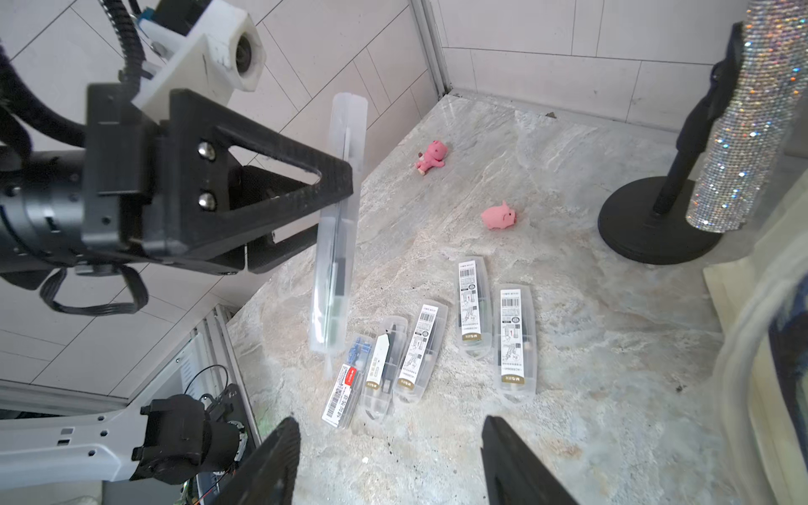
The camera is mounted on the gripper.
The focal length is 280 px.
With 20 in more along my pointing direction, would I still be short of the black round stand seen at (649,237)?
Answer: no
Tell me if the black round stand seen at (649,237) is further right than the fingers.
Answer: yes
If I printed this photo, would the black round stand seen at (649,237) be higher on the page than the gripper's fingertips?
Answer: yes
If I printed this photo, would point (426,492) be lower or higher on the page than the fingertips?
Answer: lower
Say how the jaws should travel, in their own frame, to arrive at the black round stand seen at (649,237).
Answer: right 11.7 in, down 1.1 in, forward 9.7 in
